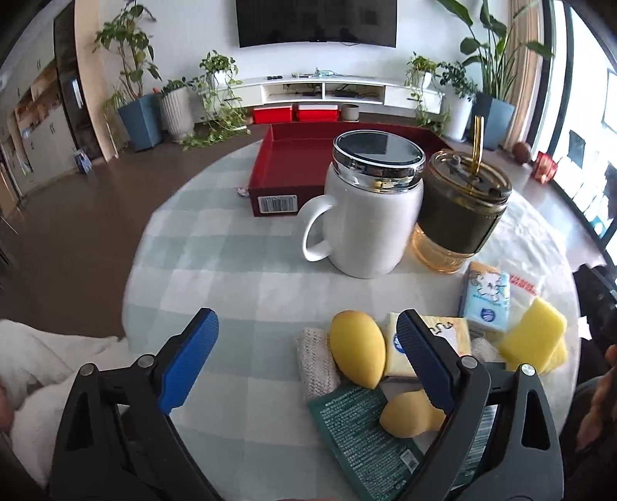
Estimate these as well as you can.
(1) Which one is more distant from the lens: the open red box at (293, 161) or the knitted cloth at (316, 363)?
Solution: The open red box.
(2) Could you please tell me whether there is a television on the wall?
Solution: Yes, there is a television on the wall.
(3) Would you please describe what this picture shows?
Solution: The picture shows a gripper over a table with a checked cloth, holding a lidded white mug, a dark red tray and various small items, in a room with potted plants and a wall-mounted screen.
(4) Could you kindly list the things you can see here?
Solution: I can see a white mug with a shiny lid, a dark lidded container, a dark red tray, a blue pack, yellow objects, a dark green packet, potted plants and a television.
